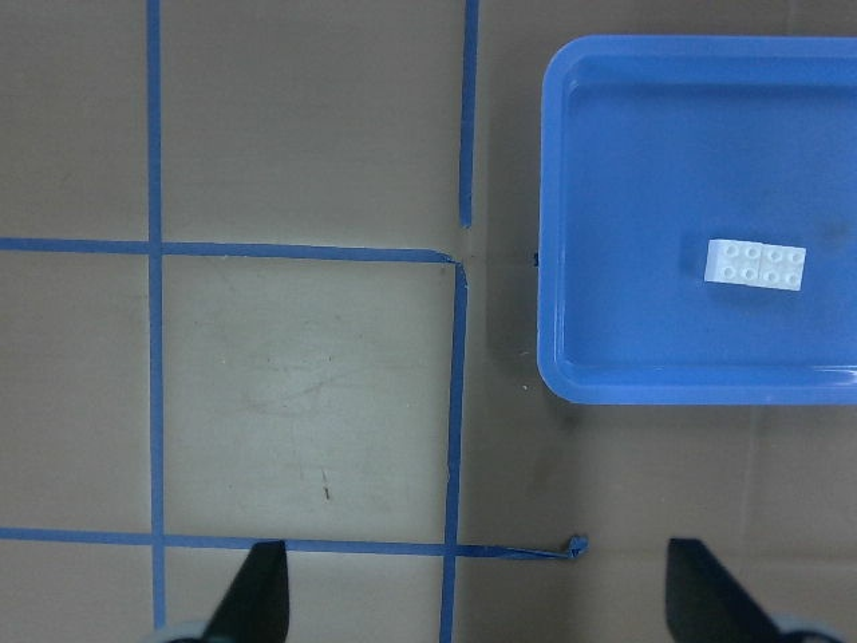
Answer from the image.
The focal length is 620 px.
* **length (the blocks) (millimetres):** 70
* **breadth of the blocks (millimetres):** 33
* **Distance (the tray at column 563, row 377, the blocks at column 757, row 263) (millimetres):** 168
